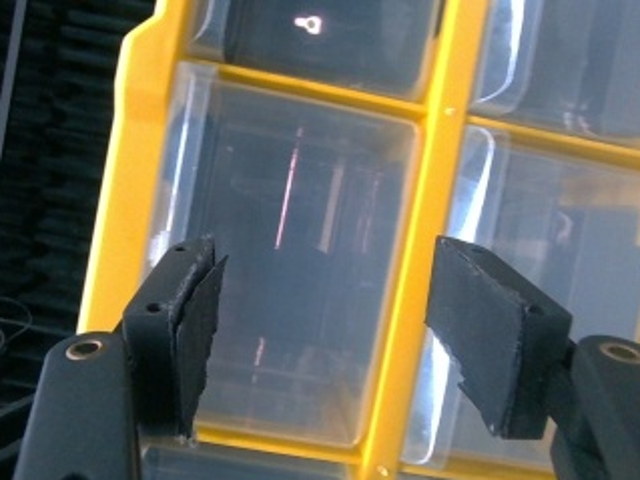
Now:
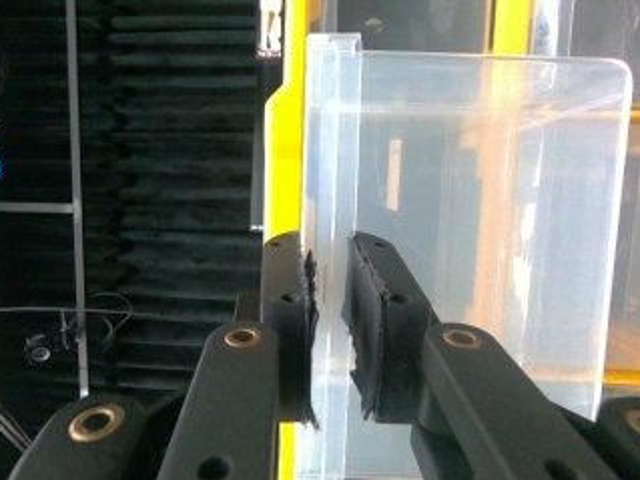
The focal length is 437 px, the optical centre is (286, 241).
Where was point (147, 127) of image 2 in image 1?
[85, 128]
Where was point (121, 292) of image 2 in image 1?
[23, 300]
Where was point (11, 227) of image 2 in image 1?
out of view
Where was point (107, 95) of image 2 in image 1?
[48, 87]
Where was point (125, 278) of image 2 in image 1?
[31, 285]
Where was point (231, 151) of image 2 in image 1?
hidden
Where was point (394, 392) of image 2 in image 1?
on the gripper
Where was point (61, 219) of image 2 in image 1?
out of view
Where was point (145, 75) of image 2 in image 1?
[93, 75]
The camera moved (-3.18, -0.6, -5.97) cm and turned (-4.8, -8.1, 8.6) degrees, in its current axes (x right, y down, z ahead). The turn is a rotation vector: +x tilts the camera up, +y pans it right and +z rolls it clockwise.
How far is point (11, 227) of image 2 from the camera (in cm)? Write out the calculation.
Match in image 1: out of view, so can't triangulate
Estimated depth ≈ 213.2 cm
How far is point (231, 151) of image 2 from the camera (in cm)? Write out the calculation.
Match in image 1: hidden, so can't triangulate
Estimated depth ≈ 205.2 cm
